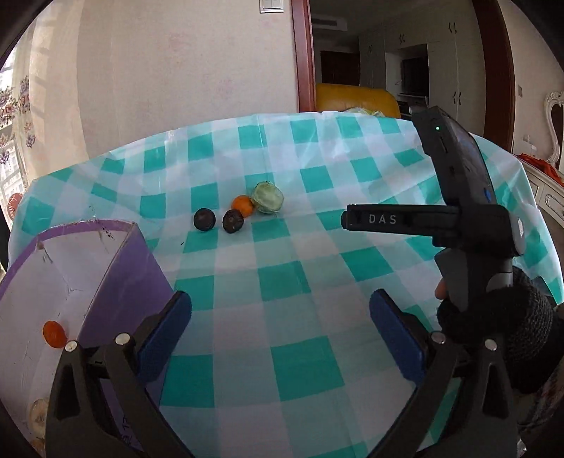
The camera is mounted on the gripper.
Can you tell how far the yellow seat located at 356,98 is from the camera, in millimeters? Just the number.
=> 1207
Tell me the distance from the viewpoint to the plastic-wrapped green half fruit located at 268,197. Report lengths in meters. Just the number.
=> 0.373
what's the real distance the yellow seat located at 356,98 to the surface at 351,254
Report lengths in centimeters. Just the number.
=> 137.1
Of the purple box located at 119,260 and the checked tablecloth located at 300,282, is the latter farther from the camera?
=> Yes
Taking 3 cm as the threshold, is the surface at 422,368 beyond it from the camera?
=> Yes
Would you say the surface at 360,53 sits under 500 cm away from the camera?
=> Yes
